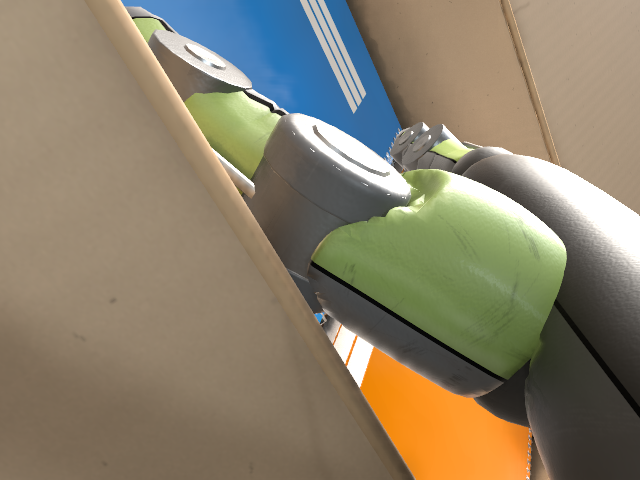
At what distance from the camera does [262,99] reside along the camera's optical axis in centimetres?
9.4

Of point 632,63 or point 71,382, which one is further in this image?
point 632,63

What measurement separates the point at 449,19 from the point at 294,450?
0.301 meters

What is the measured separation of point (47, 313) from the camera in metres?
0.067

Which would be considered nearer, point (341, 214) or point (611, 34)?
point (341, 214)

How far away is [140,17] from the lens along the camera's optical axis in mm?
104

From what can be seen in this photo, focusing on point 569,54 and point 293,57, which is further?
point 569,54

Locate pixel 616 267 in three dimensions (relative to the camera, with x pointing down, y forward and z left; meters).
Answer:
(0.004, 0.078, -0.040)

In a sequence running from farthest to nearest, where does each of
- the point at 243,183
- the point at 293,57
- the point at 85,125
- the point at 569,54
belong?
the point at 569,54 > the point at 293,57 > the point at 243,183 > the point at 85,125

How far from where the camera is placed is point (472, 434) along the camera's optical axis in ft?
1.035

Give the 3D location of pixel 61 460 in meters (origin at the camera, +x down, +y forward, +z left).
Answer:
(0.028, 0.074, 0.033)

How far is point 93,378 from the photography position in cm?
7.2

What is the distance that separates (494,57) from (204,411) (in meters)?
0.310

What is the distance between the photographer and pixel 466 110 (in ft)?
1.180

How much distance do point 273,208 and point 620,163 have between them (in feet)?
1.284

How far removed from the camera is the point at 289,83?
263 mm

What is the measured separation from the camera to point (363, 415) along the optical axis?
8.8 cm

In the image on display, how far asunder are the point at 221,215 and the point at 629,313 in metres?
0.051

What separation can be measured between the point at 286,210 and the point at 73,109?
3.0 cm

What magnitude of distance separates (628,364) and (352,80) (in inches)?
10.90

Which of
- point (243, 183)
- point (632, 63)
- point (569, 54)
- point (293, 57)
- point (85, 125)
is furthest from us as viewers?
point (632, 63)

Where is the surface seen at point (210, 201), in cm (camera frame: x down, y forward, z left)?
(-0.5, 7.0, 1.3)

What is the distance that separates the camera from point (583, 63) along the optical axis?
0.363 metres
